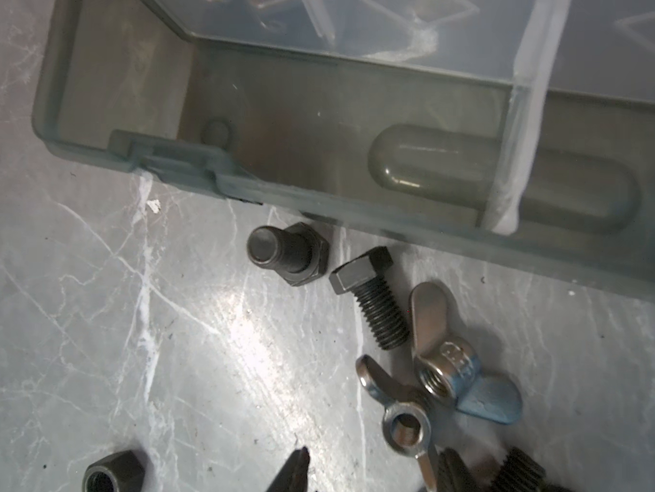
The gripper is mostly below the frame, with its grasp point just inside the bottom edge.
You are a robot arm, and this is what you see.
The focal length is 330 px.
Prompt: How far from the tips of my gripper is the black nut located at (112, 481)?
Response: 126 millimetres.

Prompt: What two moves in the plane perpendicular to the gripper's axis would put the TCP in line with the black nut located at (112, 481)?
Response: Left: 113 millimetres, then down: 50 millimetres.

